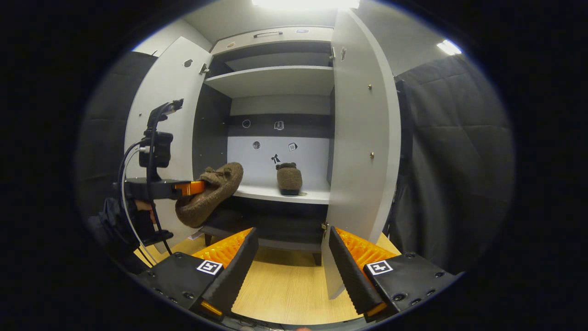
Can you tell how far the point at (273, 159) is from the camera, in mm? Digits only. 665
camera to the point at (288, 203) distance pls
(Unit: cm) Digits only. 63.6
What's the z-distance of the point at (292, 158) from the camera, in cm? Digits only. 65.8
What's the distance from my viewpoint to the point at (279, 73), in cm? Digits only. 38.7
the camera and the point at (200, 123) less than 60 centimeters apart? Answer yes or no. yes
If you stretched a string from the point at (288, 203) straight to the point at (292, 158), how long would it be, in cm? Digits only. 22.6
